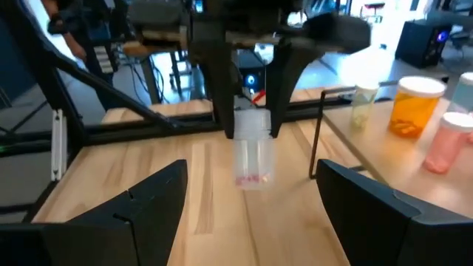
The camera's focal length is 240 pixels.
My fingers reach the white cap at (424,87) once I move 20.2 centimetres to the right, 0.7 centimetres up and 17.1 centimetres forward.
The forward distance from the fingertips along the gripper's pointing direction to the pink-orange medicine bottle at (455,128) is 10.8 centimetres.
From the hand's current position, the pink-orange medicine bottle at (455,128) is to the right.
